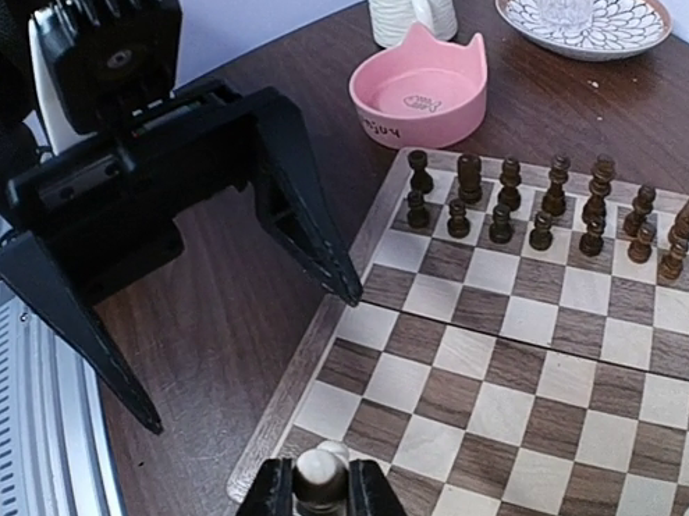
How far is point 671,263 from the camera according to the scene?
24.5cm

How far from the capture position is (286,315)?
0.334 metres

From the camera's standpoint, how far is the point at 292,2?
61.6 centimetres

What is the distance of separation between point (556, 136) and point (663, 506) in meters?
0.302

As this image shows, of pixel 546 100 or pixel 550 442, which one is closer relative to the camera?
pixel 550 442

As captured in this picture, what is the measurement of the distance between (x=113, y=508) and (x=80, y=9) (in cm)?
30.8

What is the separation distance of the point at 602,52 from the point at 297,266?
35.6 cm

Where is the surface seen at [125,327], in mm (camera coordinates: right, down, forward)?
(-179, 59, 358)

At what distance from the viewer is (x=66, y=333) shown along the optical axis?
131 mm

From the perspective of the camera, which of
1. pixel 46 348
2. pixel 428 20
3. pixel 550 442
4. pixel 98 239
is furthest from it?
pixel 428 20

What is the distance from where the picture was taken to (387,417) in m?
0.250

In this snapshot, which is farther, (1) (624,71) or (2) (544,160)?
(1) (624,71)

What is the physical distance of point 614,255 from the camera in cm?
27.1

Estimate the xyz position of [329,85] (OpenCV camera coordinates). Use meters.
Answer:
(-0.015, -0.188, 0.493)

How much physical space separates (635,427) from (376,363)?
0.152m

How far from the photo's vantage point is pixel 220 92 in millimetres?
178

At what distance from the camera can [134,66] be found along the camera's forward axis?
10.8 centimetres

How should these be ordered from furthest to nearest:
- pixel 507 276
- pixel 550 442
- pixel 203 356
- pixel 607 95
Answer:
pixel 607 95, pixel 203 356, pixel 507 276, pixel 550 442

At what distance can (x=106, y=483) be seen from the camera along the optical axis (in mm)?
278

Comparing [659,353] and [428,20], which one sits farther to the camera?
[428,20]

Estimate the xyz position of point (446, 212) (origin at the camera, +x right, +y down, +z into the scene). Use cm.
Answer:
(7.1, -3.1, 32.4)

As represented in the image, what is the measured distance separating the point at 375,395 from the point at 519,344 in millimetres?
87

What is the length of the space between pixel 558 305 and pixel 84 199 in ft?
0.832
